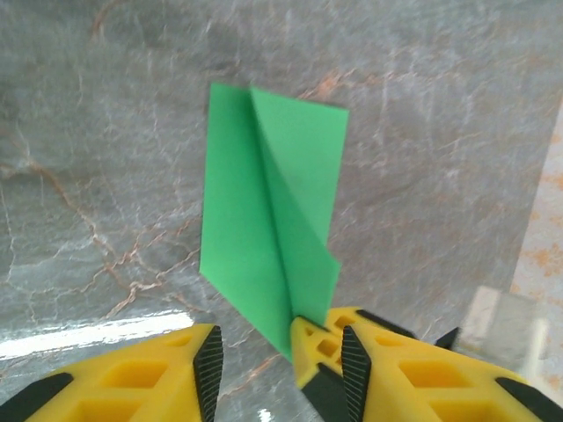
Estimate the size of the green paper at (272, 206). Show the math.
Physical size ≈ 14.4 cm
Edge pixels: (265, 337), (279, 96)
Apparent size = √((279 − 265)² + (337 − 96)²) = 241 px
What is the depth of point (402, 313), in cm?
34.0
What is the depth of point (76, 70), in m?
0.124
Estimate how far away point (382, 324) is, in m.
0.205
